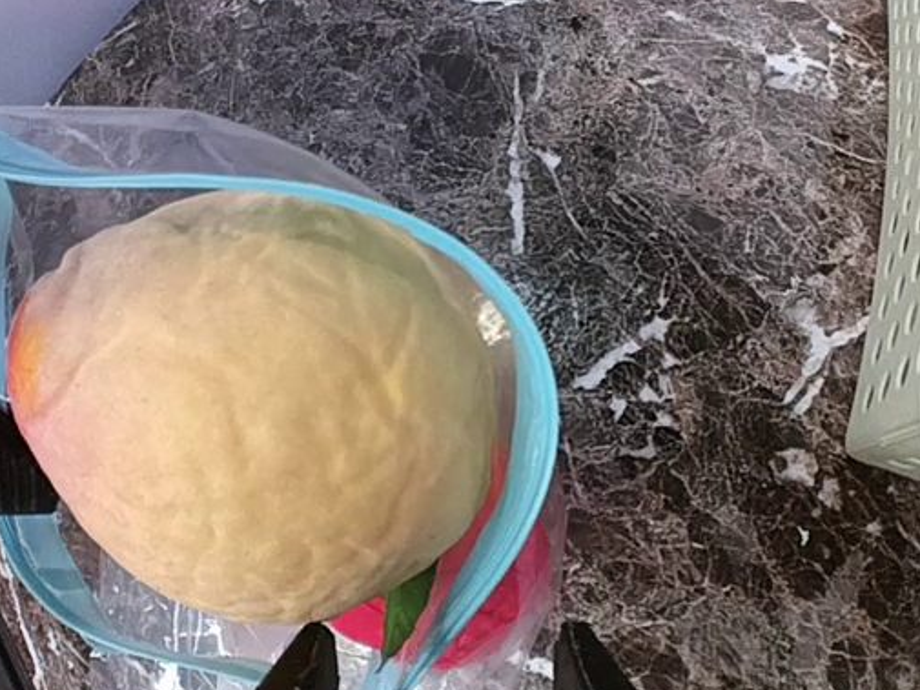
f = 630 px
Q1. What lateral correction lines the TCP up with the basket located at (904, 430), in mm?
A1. 103 millimeters to the right, more or less.

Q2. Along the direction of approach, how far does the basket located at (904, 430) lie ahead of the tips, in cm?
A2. 3.1 centimeters.

